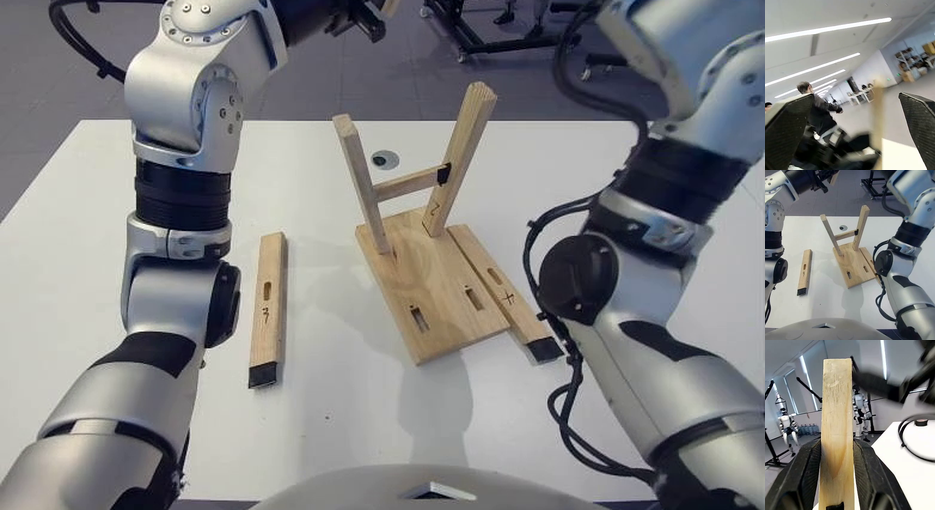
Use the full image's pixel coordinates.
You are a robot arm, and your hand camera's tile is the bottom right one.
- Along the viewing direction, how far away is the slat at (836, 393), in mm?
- 108 millimetres
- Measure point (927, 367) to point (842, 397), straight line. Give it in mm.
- 116 millimetres
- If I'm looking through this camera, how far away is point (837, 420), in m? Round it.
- 0.10 metres
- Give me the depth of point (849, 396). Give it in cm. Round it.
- 11 centimetres
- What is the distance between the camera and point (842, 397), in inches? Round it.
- 4 inches
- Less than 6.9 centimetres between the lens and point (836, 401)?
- no
